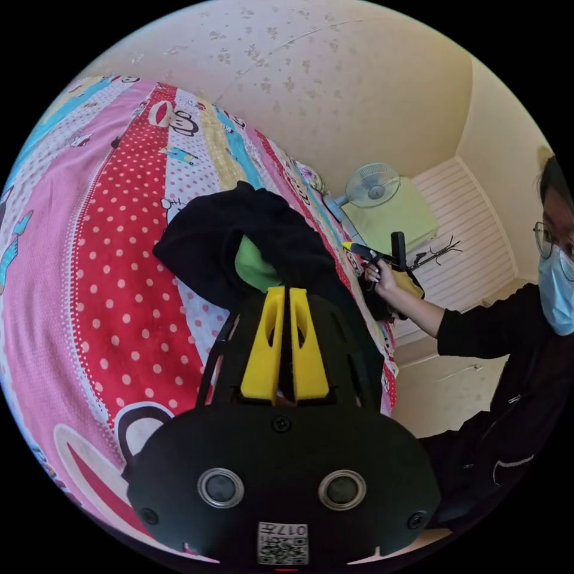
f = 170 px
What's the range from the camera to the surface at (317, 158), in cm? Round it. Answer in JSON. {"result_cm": 121}
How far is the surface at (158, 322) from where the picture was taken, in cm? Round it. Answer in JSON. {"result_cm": 13}
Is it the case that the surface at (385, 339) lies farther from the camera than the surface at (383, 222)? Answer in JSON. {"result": false}
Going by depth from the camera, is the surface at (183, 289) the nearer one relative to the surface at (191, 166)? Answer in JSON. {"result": true}
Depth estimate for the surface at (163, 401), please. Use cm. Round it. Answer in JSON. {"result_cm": 10}
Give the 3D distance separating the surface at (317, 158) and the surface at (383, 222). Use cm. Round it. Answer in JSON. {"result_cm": 134}
